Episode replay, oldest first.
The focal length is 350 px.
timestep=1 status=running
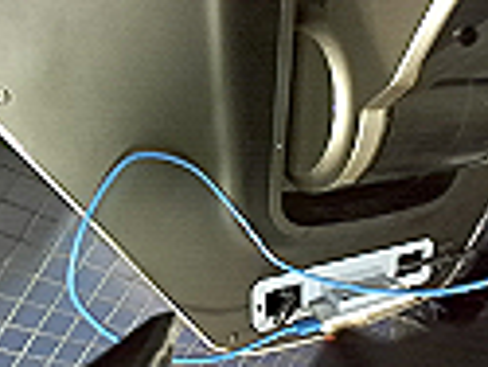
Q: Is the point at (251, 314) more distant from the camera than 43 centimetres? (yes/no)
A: no
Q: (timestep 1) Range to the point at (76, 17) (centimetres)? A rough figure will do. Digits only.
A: 22
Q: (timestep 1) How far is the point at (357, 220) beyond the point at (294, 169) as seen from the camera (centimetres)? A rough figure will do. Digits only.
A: 5
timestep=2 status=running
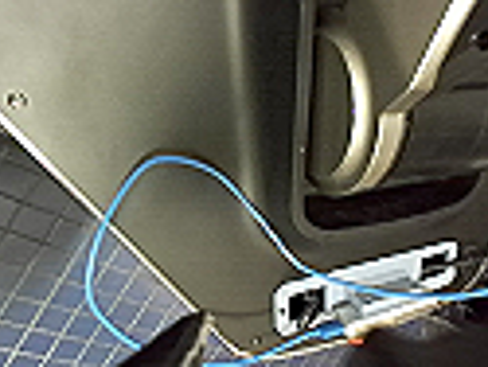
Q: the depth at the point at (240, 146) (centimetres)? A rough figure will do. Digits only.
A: 27
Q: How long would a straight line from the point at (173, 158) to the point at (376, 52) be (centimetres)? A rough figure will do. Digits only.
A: 14
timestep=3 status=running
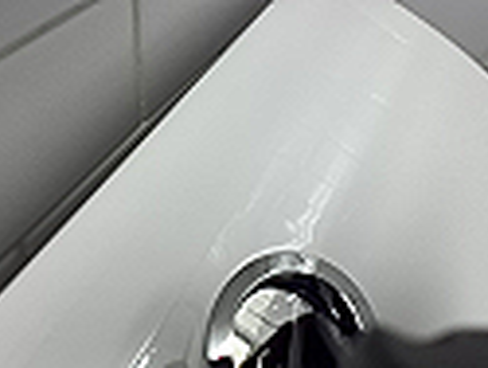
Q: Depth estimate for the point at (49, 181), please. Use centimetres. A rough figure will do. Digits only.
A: 15
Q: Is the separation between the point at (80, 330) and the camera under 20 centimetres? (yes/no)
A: yes
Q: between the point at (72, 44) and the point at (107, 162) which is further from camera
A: point at (107, 162)
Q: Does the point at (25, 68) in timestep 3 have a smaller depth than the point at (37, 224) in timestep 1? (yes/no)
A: yes
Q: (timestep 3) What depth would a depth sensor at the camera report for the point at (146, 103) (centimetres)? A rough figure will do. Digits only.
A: 19
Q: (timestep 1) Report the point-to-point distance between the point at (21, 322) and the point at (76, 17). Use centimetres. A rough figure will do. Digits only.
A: 58
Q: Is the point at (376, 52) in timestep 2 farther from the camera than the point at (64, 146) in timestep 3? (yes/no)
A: yes
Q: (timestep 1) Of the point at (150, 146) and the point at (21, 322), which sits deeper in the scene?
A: point at (21, 322)
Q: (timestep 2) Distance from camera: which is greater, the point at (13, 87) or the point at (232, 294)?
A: point at (232, 294)
